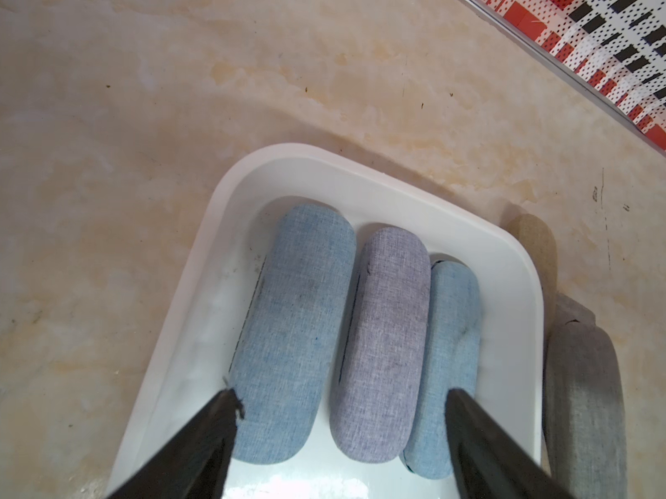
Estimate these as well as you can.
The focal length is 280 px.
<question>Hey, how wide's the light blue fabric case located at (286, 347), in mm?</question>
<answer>roughly 61 millimeters</answer>
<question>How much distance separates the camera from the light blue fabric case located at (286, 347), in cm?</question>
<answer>About 17.5 centimeters.</answer>
